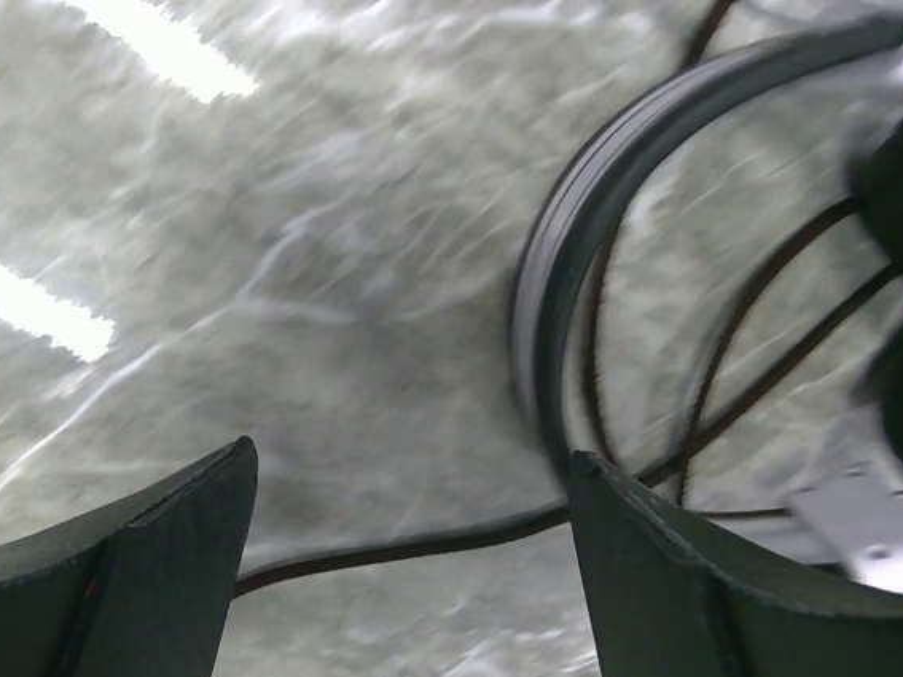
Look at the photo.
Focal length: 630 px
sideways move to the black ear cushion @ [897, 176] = Right 0.129 m.
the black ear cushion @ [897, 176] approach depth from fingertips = 0.070 m.
